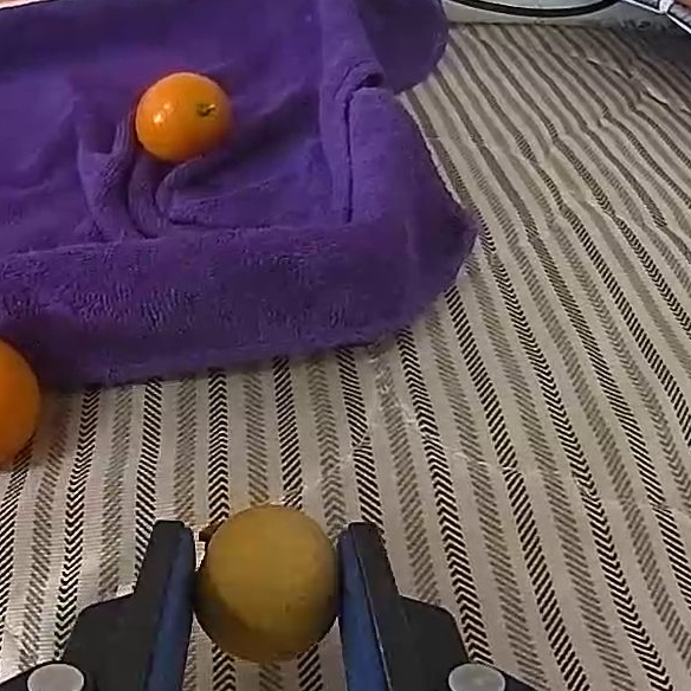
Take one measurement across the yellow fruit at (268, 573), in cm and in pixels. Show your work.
Real size ≈ 2.6 cm
Edge pixels: (263, 664), (272, 503)
Apparent size = √((272 − 263)² + (664 − 503)²) = 161 px
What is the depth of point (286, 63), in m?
0.28
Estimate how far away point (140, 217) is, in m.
0.21
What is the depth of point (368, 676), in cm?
8.4
